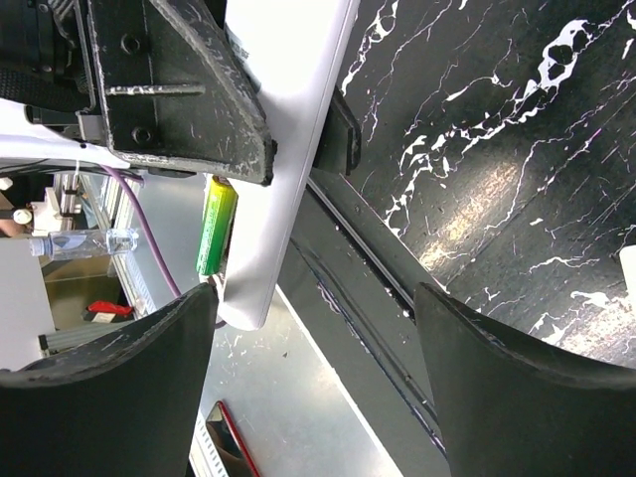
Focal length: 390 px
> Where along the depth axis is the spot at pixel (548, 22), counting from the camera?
26 cm.
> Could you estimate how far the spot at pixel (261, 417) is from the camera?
53 cm.
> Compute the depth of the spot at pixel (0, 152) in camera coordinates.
35 cm.
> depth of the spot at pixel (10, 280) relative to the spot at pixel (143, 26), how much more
197 cm.
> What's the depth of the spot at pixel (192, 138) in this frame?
12 cm.
